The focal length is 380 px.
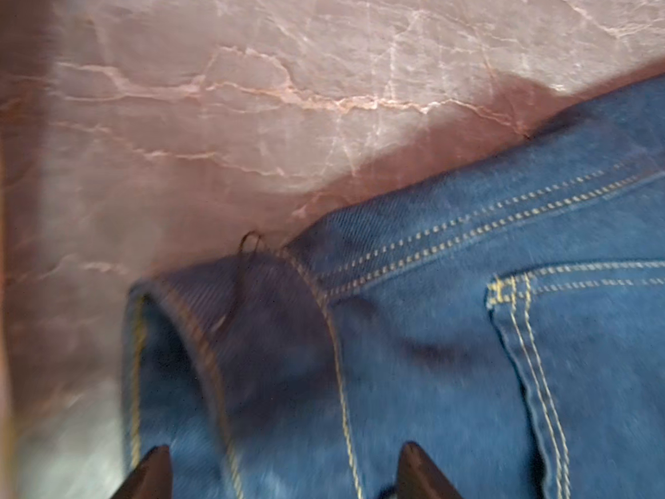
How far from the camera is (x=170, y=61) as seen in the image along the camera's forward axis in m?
0.13

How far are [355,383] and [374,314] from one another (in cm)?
2.2

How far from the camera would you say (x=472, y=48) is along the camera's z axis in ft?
0.59

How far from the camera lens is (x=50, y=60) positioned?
4.39 inches

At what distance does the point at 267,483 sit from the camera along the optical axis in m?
0.12

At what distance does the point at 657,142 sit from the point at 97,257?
0.24 meters

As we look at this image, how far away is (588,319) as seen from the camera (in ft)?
0.56

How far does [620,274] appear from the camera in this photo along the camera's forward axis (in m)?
0.17

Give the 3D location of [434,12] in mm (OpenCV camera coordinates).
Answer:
(43, -95, 172)

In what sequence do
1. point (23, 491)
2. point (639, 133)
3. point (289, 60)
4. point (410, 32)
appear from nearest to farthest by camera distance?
point (23, 491) < point (289, 60) < point (410, 32) < point (639, 133)

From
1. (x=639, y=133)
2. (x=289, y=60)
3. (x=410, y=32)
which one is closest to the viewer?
(x=289, y=60)

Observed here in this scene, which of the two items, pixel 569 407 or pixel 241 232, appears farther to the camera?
pixel 569 407

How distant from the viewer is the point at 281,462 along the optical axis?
0.384ft

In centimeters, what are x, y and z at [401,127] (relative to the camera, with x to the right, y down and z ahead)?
(2.7, -4.7, 16.2)

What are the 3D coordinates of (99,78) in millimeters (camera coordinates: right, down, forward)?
(-76, -52, 117)

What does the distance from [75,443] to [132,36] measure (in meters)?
0.12

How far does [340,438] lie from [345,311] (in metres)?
0.04

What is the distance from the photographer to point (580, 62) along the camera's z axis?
205 millimetres

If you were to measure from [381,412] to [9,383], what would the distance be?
11.4cm

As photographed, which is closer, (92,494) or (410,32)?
(92,494)

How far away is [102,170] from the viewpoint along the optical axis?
0.379ft

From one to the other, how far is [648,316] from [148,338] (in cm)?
20.0

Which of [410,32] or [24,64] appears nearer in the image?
[24,64]
